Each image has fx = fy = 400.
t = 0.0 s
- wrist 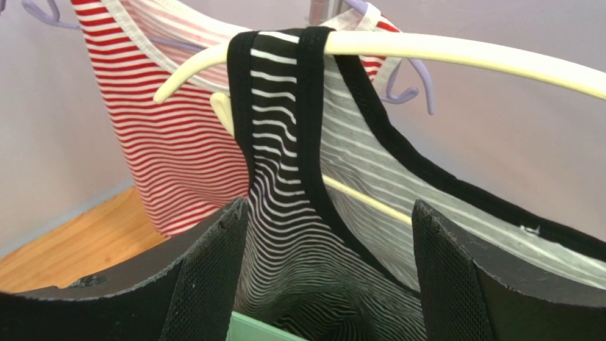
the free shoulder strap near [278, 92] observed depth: 16.2 cm.
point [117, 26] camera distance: 34.7 cm.
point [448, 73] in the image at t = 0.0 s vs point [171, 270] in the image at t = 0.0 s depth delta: 61.2 cm.
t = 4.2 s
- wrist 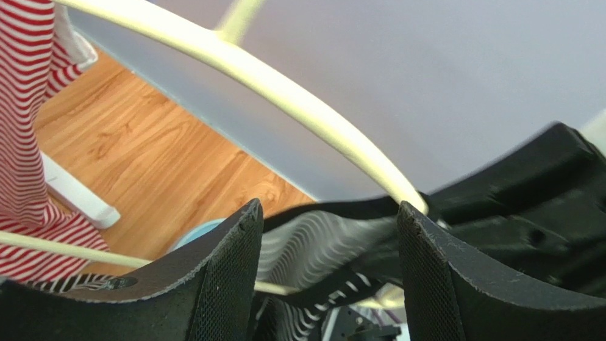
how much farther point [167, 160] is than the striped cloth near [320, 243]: 47.3 cm.
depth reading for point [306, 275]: 20.8 cm.
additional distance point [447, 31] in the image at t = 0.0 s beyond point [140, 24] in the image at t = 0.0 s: 29.4 cm.
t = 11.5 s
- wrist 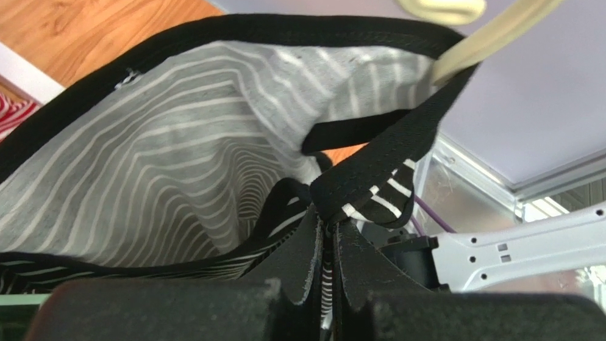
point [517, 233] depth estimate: 36.1 cm.
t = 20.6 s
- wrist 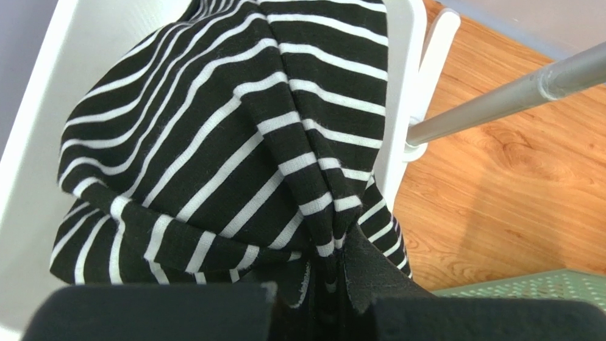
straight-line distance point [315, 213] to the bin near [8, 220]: 27.6 cm.
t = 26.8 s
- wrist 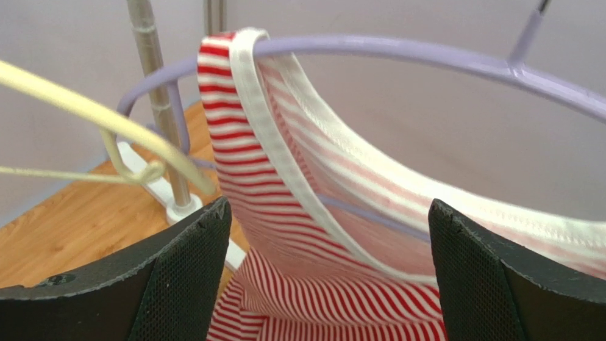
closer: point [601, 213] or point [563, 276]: Point [563, 276].
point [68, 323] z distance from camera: 6.1 cm.
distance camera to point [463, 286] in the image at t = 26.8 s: 10.7 cm.
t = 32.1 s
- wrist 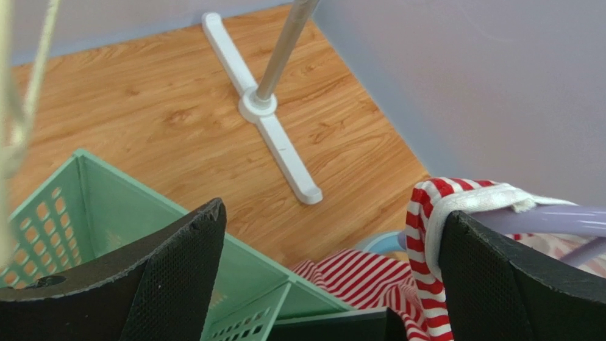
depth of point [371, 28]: 76.7 cm.
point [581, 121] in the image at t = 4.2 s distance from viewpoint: 53.7 cm.
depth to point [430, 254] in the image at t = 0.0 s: 11.8 cm.
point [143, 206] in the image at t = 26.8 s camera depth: 67.9 cm.
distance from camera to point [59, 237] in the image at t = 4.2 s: 52.0 cm.
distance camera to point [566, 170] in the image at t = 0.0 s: 61.4 cm.
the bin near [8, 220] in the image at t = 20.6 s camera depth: 28.1 cm.
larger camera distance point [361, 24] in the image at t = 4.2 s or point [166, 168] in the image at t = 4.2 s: Point [166, 168] in the image at t = 4.2 s.
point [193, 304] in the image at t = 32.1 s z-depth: 11.9 cm.
